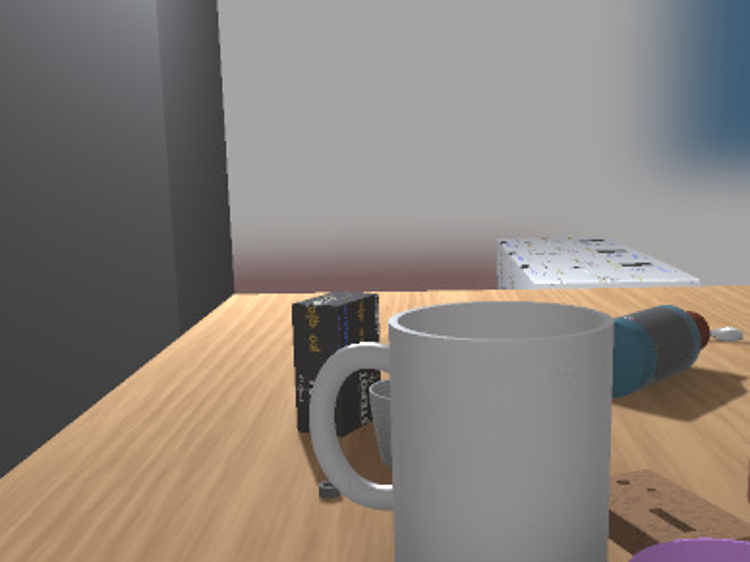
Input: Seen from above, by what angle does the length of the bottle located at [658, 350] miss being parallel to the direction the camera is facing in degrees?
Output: 44
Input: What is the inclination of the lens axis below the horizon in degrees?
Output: 8
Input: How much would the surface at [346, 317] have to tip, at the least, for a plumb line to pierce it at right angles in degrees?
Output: 90
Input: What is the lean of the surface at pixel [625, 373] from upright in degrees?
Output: 0
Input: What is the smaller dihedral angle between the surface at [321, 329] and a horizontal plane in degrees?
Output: 90
